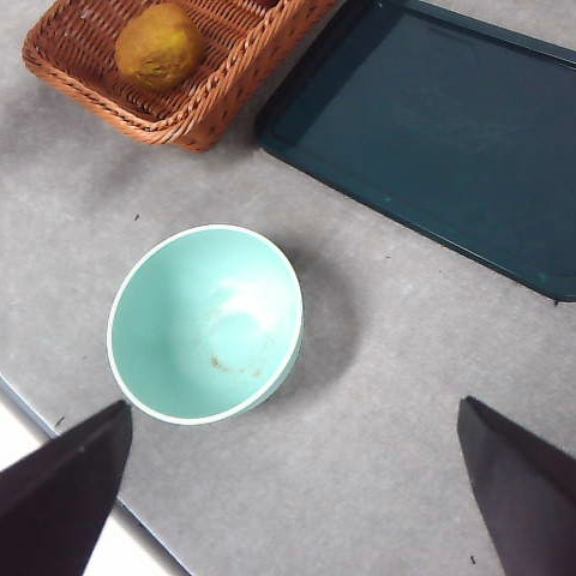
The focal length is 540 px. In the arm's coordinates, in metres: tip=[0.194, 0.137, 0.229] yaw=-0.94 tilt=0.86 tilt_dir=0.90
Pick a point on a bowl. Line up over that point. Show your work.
Bowl: at (207, 324)
Spot straight below the gripper: (400, 494)
Error right in the picture ≈ -0.119 m
Error up in the picture ≈ 0.107 m
Picture right, in the arm's axes = (cos(yaw), sin(yaw)) = (cos(-0.94), sin(-0.94)) = (0.590, -0.808)
Picture up, in the arm's axes = (-sin(yaw), cos(yaw)) = (0.808, 0.590)
Move = error right × picture right + error up × picture up = -0.119 × (0.590, -0.808) + 0.107 × (0.808, 0.590) = (0.016, 0.159) m
Target = tip + move = (0.194, 0.137) + (0.016, 0.159) = (0.210, 0.296) m
Distance to move = √(0.016² + 0.159²) = 0.160 m
Lined up already (within 0.02 m)? 0.160 ≥ 0.02, so no
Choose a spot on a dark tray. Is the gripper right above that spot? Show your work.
Dark tray: at (477, 144)
Spot straight below the gripper: (400, 494)
Error right in the picture ≈ 0.069 m
Error up in the picture ≈ 0.220 m
Picture right, in the arm's axes = (cos(yaw), sin(yaw)) = (cos(-0.94), sin(-0.94)) = (0.590, -0.808)
Picture up, in the arm's axes = (-sin(yaw), cos(yaw)) = (0.808, 0.590)
Move = error right × picture right + error up × picture up = 0.069 × (0.590, -0.808) + 0.220 × (0.808, 0.590) = (0.218, 0.074) m
Target = tip + move = (0.194, 0.137) + (0.218, 0.074) = (0.412, 0.211) m
Distance to move = √(0.218² + 0.074²) = 0.230 m
Lined up (within 0.02 m)? 0.230 ≥ 0.02, so no
